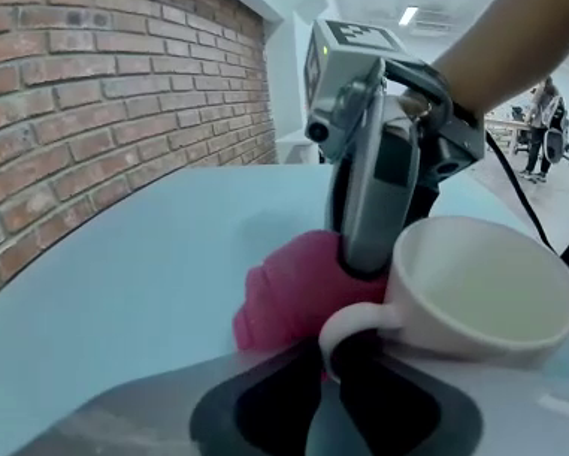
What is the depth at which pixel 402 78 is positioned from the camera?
107mm

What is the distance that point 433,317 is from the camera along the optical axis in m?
0.072

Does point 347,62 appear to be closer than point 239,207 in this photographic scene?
Yes

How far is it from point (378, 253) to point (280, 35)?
1.429 meters

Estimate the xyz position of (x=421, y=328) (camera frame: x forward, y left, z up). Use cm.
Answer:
(7.6, -5.4, -4.1)

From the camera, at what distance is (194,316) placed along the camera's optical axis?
0.189 meters

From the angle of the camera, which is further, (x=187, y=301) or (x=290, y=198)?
(x=290, y=198)

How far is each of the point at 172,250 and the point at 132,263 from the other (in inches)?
2.21

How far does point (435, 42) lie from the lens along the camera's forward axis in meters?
2.868

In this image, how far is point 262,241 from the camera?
0.898 ft

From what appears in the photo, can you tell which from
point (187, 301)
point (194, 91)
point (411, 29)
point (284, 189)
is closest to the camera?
point (187, 301)

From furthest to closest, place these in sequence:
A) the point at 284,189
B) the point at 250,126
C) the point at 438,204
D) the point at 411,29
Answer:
the point at 411,29, the point at 250,126, the point at 284,189, the point at 438,204

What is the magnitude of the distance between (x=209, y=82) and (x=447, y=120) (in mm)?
870

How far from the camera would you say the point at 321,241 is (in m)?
0.107

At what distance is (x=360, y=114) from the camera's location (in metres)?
0.127

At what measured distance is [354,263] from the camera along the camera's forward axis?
0.100 m

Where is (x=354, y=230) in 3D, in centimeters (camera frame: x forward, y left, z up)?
(9.9, -3.2, -0.1)

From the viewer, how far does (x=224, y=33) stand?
75.5 centimetres

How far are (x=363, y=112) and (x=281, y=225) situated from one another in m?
0.199

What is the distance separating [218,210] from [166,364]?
256 mm

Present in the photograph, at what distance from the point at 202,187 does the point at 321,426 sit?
0.473m

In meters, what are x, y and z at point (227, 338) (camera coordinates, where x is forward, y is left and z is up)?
(0.166, 0.045, -0.085)

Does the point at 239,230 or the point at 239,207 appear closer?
the point at 239,230
